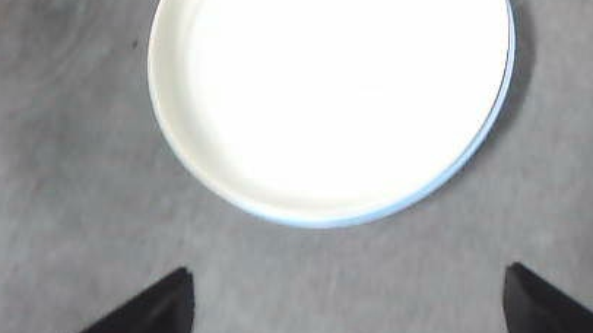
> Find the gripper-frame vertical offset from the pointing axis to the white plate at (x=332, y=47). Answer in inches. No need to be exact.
down by 1
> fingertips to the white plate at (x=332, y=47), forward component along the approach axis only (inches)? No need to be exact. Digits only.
11
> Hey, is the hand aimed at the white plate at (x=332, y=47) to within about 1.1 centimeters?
No.
